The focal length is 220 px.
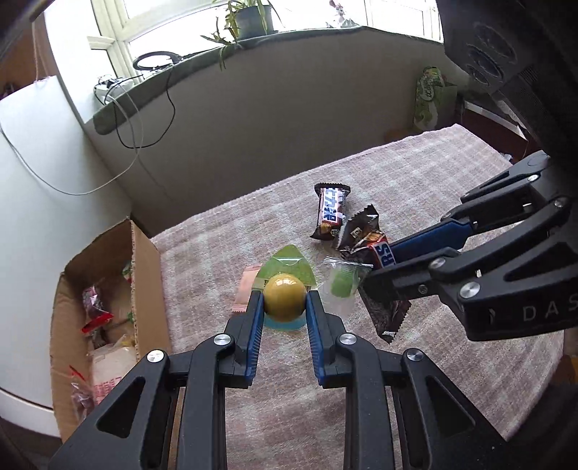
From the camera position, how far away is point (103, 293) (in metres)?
0.227

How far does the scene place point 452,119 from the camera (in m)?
0.655

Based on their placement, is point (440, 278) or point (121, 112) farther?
point (121, 112)

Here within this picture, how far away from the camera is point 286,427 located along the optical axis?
0.403 ft

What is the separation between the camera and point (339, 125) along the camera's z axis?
666mm

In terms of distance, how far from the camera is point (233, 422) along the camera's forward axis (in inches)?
5.11

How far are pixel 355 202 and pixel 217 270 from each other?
17.1 cm

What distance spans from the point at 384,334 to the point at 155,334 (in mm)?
179

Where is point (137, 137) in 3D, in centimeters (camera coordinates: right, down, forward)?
(-39.5, -27.4, 45.5)

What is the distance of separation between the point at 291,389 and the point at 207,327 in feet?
0.312

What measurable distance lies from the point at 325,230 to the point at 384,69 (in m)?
0.738

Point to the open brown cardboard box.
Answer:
(144,274)

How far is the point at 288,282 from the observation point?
0.395 feet

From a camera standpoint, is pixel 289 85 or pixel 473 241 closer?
pixel 473 241

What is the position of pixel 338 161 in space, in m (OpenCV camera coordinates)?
(0.078, -0.113, 0.298)

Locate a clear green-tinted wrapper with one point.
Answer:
(289, 264)

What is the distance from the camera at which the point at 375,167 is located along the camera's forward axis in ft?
0.904

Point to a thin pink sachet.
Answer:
(247, 289)

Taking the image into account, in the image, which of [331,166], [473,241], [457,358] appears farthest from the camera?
[331,166]

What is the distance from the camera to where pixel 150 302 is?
0.567ft
